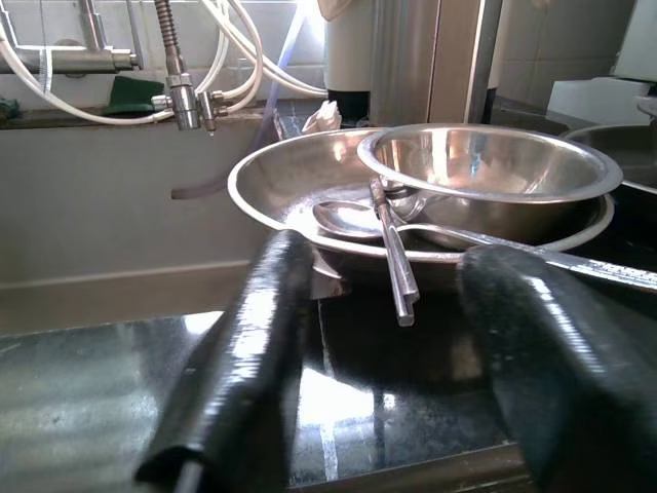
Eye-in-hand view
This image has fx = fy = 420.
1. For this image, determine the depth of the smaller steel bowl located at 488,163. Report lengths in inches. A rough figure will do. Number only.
10
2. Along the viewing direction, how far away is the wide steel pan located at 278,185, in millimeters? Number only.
242
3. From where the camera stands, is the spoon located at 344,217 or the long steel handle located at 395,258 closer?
long steel handle
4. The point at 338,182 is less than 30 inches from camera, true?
Yes
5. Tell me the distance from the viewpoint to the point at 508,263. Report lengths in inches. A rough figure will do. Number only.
3
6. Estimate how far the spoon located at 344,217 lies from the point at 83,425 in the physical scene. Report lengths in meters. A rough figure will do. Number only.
0.15
